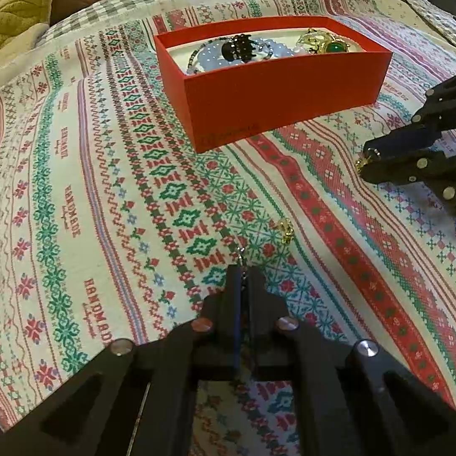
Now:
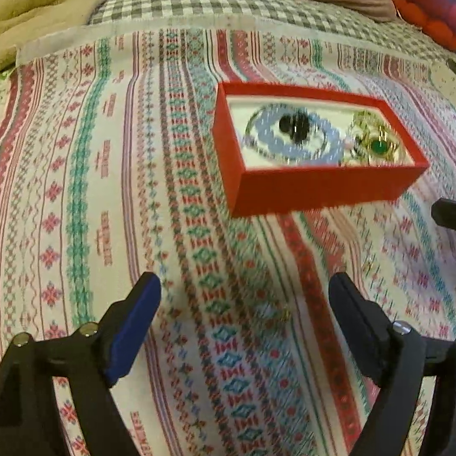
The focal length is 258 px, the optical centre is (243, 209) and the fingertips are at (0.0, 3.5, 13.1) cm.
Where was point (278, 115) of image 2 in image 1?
[219, 46]
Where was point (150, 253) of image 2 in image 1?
[116, 207]
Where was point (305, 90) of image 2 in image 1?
[243, 23]
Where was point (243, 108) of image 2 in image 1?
[184, 53]
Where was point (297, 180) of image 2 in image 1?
[246, 77]
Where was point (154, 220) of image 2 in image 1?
[115, 174]
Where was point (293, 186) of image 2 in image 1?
[245, 87]
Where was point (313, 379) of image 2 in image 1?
[348, 306]
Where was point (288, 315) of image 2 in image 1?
[288, 232]
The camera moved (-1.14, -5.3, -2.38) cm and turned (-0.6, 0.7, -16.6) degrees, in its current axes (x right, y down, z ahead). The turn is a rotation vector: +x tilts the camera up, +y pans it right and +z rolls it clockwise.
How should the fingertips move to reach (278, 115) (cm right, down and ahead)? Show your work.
In image 1: (219, 46)
Lens distortion: too large to triangulate
Depth by eye ~ 19.3 cm
Right of the camera ~ 2.8 cm
Down from the camera ~ -7.4 cm
From the fingertips = (right, down, depth) - fingertips = (2.8, -7.4, 19.3) - (0.0, 3.5, 13.1) = (2.8, -10.9, 6.2) cm
Between the fingers? no
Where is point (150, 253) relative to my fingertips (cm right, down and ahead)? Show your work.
In image 1: (116, 207)
Lens distortion: large, but it has little effect on this depth
With the camera's turn undone = (116, 207) rotated by (0.6, -0.7, 16.6) degrees = (118, 167)
Disparity in y = 167 - 253 = -86 px
Pixels from centre = 167 - 209 = -42 px
Depth = (focal length * move down - pixels from centre * move ahead) / disparity = (258 * (-5.3) - (-42) * (-2.38)) / (-86) = (-1367.4 - 99.96) / (-86) = -1467.36 / (-86) = 17.1 cm
Right of the camera ~ -6.5 cm
Down from the camera ~ 3.1 cm
From the fingertips = (right, down, depth) - fingertips = (-6.5, 3.1, 17.1) - (0.0, 3.5, 13.1) = (-6.5, -0.4, 4.0) cm
Between the fingers? no
